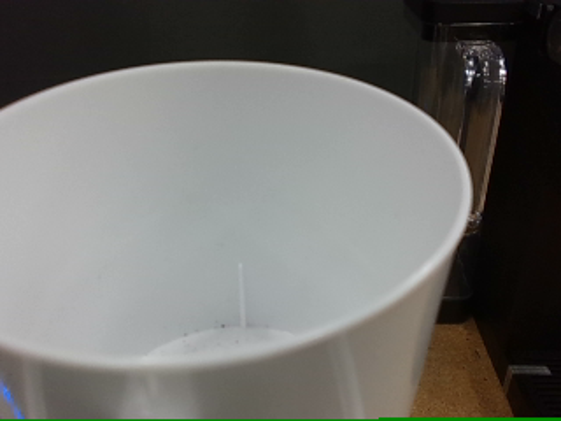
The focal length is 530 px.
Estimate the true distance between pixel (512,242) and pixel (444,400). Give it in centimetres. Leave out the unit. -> 14.5
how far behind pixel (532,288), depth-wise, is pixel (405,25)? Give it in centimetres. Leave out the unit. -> 20.0
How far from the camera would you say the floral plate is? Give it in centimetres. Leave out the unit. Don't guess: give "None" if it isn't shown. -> None
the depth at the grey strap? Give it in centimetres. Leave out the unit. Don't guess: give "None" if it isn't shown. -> None
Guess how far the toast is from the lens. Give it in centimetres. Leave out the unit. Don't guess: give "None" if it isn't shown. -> None
